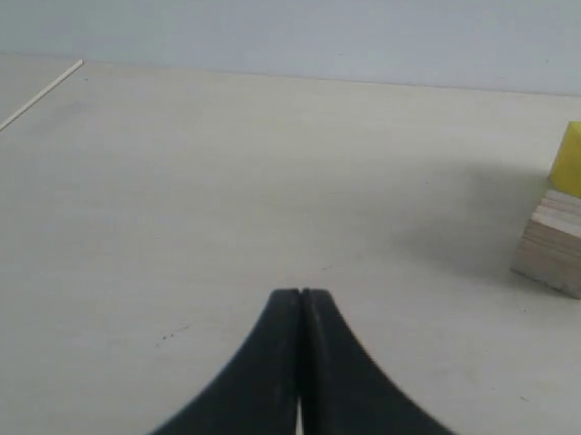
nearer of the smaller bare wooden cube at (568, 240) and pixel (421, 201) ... smaller bare wooden cube at (568, 240)
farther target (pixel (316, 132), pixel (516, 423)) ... pixel (316, 132)
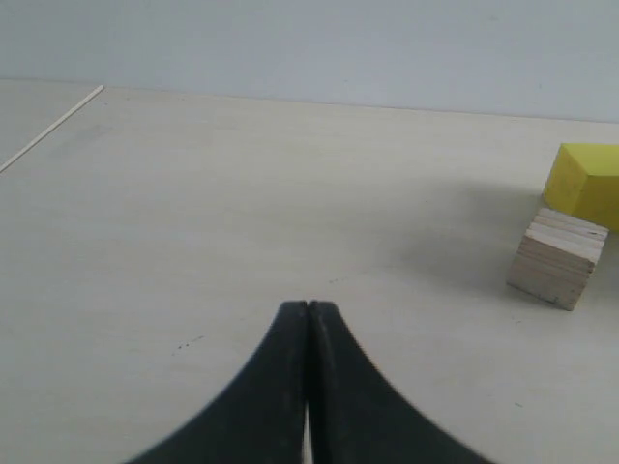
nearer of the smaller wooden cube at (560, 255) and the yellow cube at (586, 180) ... smaller wooden cube
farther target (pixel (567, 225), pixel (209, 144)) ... pixel (209, 144)
